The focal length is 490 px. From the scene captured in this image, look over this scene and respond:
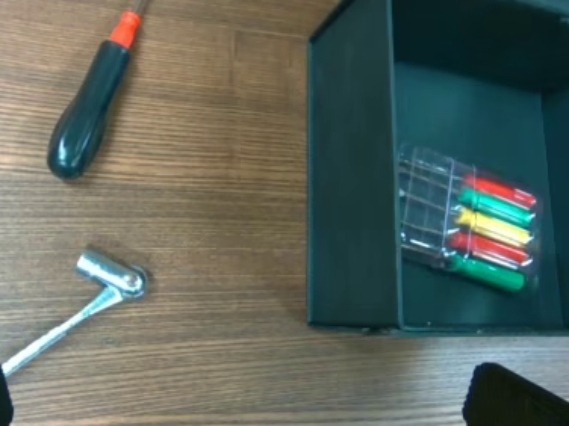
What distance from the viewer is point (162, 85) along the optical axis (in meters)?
0.270

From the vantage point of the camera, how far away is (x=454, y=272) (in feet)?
1.070

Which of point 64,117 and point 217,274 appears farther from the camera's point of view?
point 217,274

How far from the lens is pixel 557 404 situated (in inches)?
3.04

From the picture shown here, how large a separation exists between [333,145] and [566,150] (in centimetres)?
19.6

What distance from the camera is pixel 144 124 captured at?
26.2cm

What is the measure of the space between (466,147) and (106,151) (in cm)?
24.0

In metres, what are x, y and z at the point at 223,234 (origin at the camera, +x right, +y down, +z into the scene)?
(-0.034, 0.012, 0.269)

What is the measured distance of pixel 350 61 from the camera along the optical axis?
26.8cm

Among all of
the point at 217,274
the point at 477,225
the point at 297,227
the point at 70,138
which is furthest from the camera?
the point at 477,225

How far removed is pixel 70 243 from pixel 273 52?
0.166 meters

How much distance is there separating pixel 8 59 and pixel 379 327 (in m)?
0.225

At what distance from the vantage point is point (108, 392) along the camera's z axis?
23.0cm

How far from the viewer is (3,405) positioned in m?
0.090

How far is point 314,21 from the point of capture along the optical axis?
320mm

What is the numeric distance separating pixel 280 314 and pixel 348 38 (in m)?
0.156

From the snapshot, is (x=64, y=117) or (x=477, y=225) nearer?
(x=64, y=117)

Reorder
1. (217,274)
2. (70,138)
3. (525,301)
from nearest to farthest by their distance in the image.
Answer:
(70,138)
(217,274)
(525,301)

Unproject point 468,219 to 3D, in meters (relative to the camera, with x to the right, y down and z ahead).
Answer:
(0.114, 0.004, 0.317)

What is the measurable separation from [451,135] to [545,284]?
4.89 inches

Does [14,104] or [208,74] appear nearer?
[14,104]

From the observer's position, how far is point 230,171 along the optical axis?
277 millimetres

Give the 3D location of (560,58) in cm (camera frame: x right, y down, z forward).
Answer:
(18.2, -10.3, 34.0)
